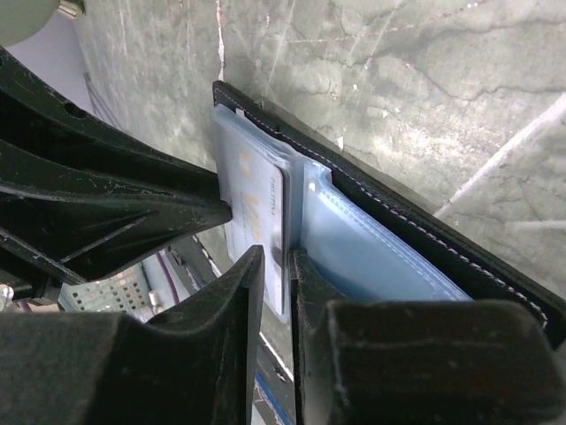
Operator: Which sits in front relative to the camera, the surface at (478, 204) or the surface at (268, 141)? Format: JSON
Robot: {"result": "surface at (478, 204)"}
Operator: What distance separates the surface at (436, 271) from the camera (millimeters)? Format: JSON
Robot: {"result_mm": 88}
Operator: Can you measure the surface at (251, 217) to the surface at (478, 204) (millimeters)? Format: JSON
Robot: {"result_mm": 100}
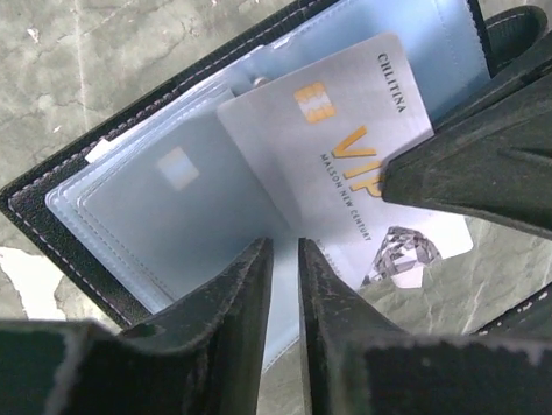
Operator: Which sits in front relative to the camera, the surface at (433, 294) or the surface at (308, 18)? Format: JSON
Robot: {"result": "surface at (308, 18)"}
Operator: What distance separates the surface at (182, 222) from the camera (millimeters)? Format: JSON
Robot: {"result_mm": 138}
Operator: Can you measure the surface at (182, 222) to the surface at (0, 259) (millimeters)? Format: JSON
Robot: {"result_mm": 53}
